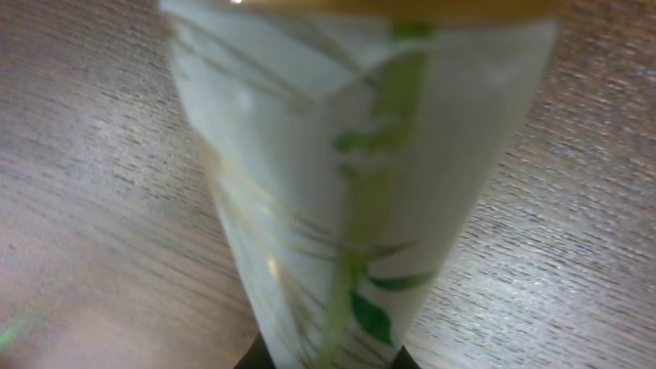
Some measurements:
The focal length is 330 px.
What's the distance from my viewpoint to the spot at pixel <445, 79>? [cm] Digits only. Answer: 7.2
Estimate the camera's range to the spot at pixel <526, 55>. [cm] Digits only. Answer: 7.2
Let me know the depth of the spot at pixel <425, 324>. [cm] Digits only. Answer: 11.8
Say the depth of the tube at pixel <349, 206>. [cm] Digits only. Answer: 8.3
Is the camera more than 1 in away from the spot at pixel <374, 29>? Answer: yes
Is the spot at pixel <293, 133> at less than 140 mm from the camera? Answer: yes
